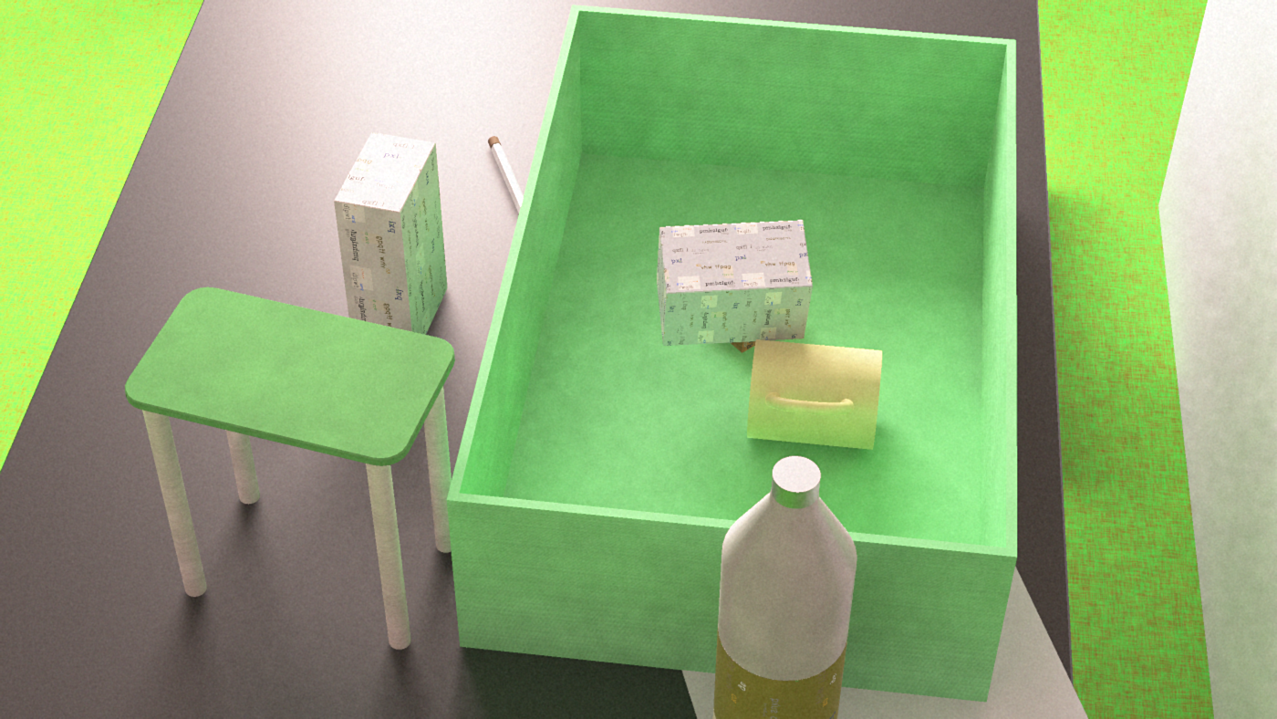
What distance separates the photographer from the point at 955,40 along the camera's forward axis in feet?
6.089

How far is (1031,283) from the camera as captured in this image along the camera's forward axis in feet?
6.173

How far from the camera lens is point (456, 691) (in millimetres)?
1561

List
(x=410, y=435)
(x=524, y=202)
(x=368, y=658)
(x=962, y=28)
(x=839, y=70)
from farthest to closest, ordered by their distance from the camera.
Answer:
(x=962, y=28) → (x=839, y=70) → (x=524, y=202) → (x=368, y=658) → (x=410, y=435)

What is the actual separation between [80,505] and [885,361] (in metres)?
0.687

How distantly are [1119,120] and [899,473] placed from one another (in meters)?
1.975

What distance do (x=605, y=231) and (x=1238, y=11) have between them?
1321mm

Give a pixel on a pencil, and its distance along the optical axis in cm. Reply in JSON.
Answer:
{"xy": [506, 171], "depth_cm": 197.3}

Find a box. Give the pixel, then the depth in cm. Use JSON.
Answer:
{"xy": [733, 282], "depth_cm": 166.8}

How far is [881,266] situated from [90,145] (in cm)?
196.0

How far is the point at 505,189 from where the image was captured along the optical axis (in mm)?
1970

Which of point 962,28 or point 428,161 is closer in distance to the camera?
point 428,161

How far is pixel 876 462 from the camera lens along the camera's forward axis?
172.2cm

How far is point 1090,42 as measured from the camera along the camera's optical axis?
3.684m

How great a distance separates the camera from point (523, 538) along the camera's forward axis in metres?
1.489

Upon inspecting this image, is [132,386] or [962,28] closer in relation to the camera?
[132,386]

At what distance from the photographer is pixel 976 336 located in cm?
182.8

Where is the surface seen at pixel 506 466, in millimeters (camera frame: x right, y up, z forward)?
(-107, -87, 1697)

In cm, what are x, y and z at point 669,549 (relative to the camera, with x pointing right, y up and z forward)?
(2.2, -13.5, 147.8)
